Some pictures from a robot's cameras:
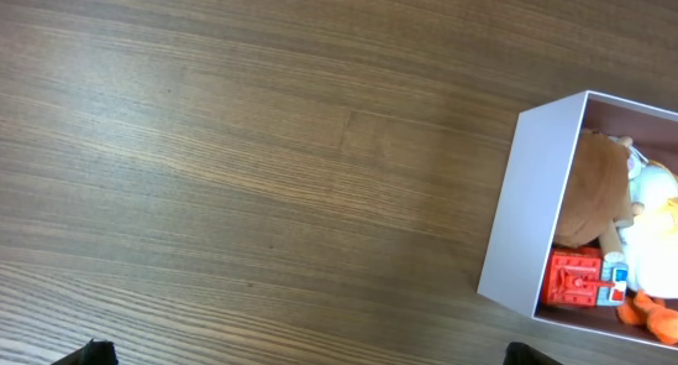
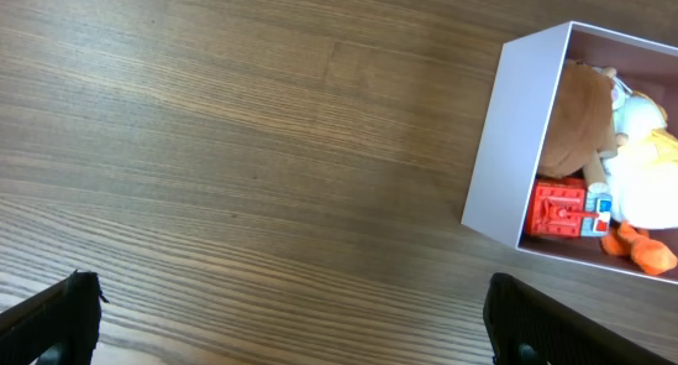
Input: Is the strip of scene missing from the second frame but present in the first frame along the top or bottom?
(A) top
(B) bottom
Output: (A)
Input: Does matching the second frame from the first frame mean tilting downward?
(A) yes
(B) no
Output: (A)
